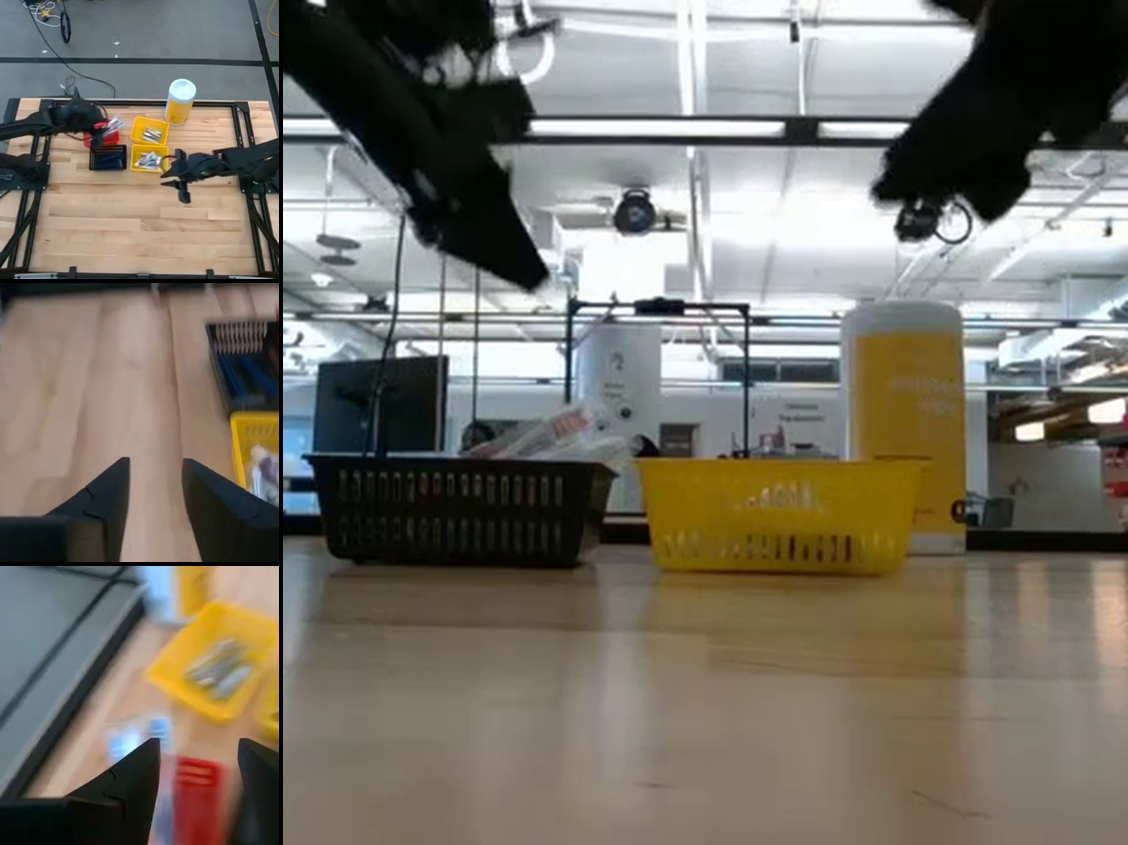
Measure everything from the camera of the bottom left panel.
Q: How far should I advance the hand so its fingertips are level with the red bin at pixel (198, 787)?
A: 4.5 inches.
